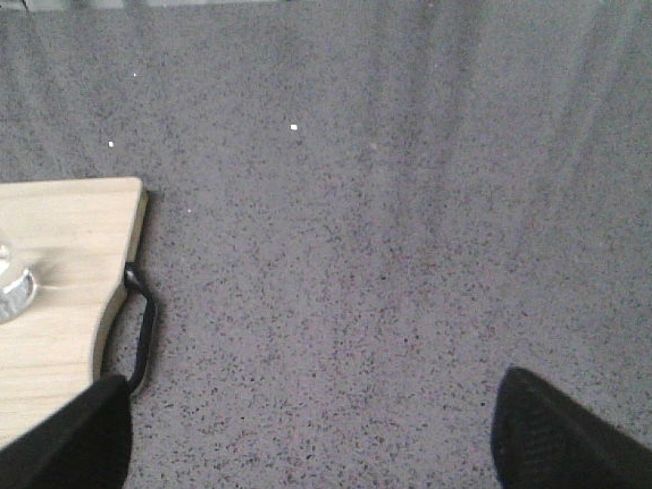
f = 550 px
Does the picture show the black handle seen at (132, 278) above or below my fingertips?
above
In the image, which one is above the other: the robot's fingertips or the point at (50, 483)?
the robot's fingertips
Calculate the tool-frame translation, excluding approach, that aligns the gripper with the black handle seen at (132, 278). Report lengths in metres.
0.116 left, 0.063 down
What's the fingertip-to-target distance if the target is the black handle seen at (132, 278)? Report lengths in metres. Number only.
0.264
